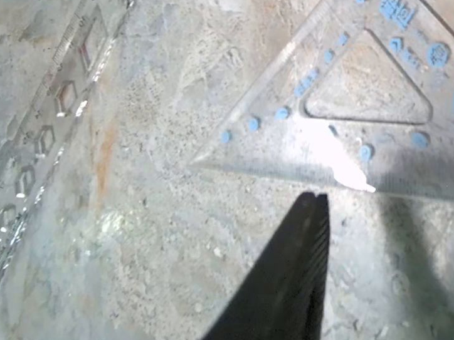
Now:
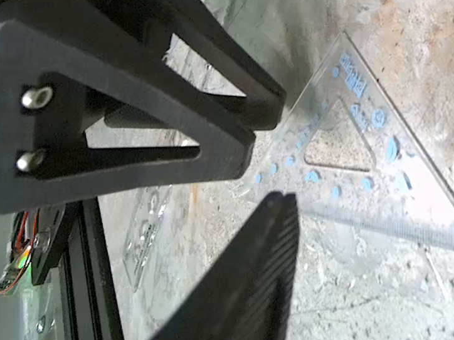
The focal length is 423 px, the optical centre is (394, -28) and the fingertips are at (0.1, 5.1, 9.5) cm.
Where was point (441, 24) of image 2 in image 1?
out of view
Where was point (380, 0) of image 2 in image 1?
out of view
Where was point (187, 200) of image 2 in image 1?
[86, 185]
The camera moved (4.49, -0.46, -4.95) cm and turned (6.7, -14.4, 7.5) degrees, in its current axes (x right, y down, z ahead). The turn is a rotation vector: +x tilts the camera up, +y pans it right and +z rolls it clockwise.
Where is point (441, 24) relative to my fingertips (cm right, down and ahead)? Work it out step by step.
Match in image 1: out of view, so can't triangulate
Estimated depth: about 13.5 cm
Right of the camera: about 1.5 cm
Down from the camera: about 1.5 cm
From the fingertips = (right, down, depth) - fingertips = (1.5, 1.5, 13.5) - (0.1, 5.1, 9.5) = (1.4, -3.6, 4.0) cm
Would the fingertips close on that exact spot? no
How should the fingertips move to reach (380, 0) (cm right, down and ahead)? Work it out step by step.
Match in image 1: out of view, so can't triangulate
Estimated depth: about 15.3 cm
Right of the camera = (x - centre x) * depth / focal length = (380 - 394) * 15.3 / 423 = -0.5 cm
Down from the camera = (y - centre y) * depth / focal length = (0 - (-28)) * 15.3 / 423 = 1.0 cm
From the fingertips = (right, down, depth) - fingertips = (-0.5, 1.0, 15.3) - (0.1, 5.1, 9.5) = (-0.6, -4.1, 5.8) cm
Would the fingertips close on that exact spot? no
